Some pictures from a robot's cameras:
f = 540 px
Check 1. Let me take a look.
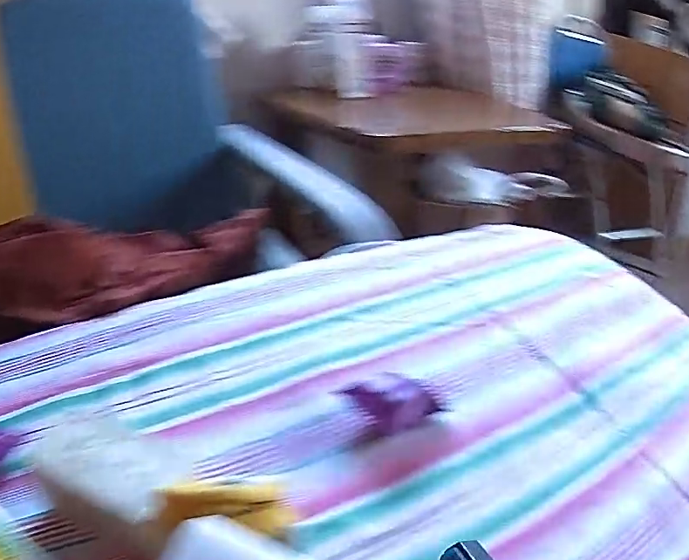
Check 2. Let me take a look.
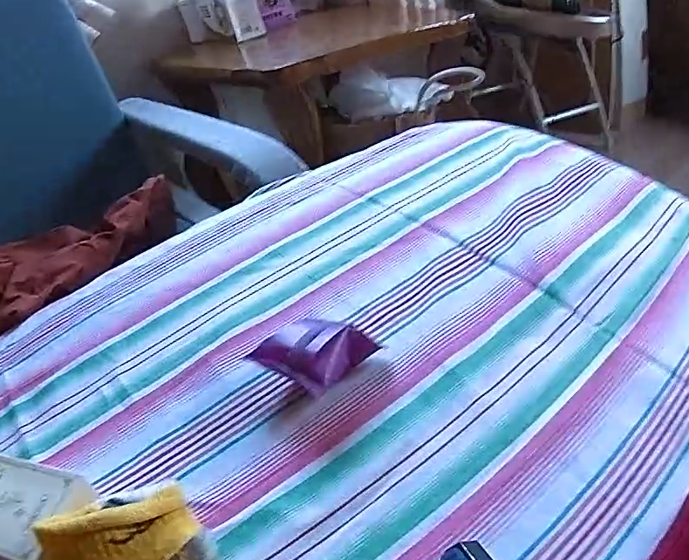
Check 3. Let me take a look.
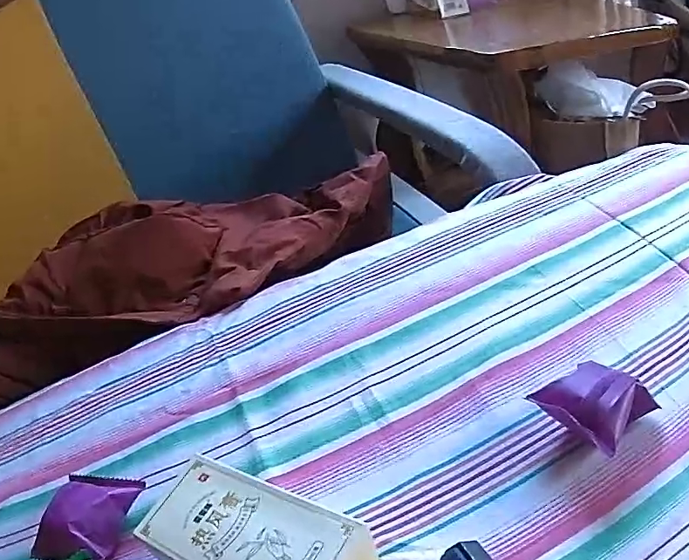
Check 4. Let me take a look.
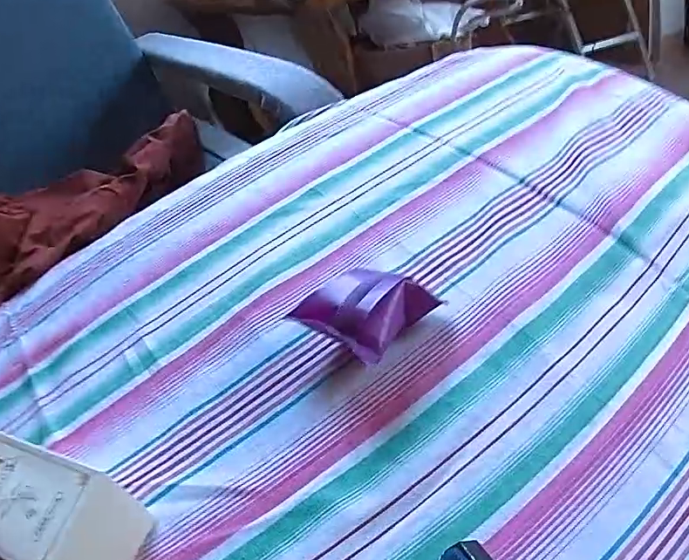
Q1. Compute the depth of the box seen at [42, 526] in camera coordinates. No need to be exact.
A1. 6 inches.

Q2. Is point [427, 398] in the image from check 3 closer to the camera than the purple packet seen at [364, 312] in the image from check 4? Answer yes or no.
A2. No.

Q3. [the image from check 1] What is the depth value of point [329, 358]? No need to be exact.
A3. 16 inches.

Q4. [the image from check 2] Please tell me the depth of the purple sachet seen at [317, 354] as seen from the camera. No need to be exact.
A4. 11 inches.

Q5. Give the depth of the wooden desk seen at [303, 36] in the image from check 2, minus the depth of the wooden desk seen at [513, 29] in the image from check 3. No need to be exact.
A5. 6 inches.

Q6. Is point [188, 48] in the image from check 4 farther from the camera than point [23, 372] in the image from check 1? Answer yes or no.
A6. Yes.

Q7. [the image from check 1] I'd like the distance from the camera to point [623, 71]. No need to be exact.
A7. 69 inches.

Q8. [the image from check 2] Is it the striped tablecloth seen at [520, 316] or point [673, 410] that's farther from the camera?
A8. The striped tablecloth seen at [520, 316].

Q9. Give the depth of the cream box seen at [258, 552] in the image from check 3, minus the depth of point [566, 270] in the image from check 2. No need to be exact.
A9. -7 inches.

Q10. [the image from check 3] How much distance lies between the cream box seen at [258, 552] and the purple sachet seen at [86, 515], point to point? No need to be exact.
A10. 5 inches.

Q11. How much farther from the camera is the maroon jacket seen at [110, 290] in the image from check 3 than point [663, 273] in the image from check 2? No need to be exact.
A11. 5 inches.

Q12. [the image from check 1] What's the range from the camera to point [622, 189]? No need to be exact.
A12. 70 inches.

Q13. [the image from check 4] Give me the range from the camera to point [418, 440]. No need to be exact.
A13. 9 inches.

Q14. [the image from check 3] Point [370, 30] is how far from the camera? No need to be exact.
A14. 42 inches.

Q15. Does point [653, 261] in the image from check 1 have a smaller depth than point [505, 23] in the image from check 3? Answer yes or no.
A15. No.

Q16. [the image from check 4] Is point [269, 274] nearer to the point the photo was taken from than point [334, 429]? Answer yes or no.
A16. No.

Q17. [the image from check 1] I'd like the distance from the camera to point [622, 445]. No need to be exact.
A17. 14 inches.

